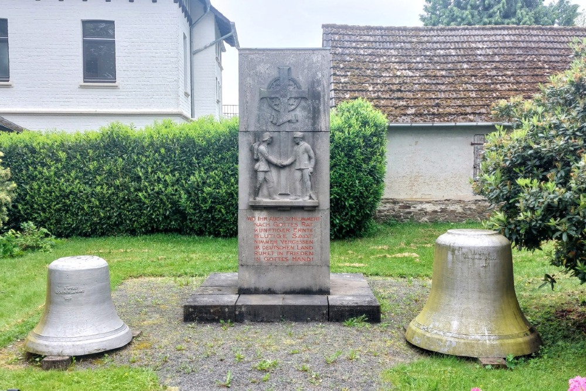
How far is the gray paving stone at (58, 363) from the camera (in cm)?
466.4
